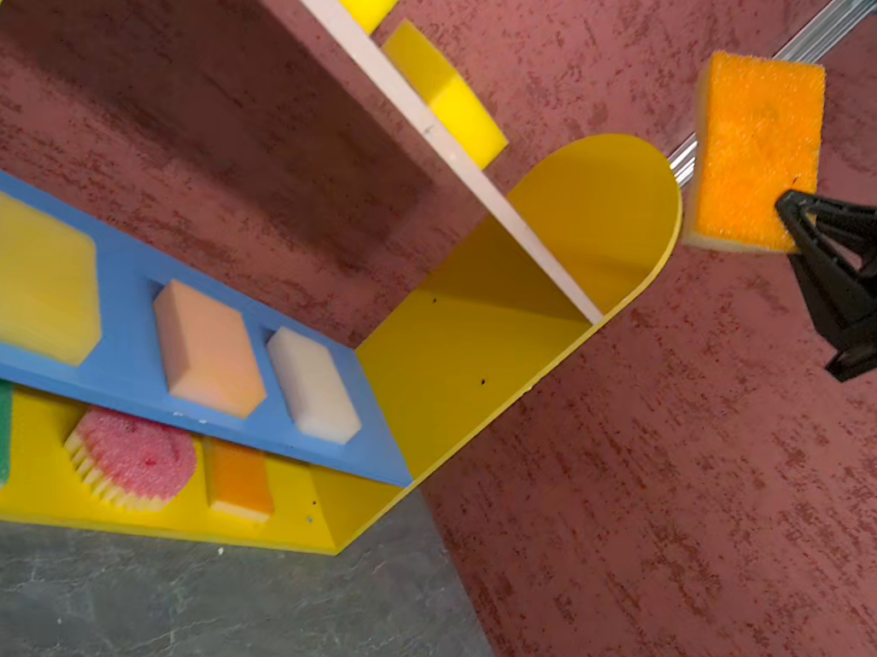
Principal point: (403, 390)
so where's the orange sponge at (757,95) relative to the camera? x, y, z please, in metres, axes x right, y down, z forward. (0.216, -0.168, 0.348)
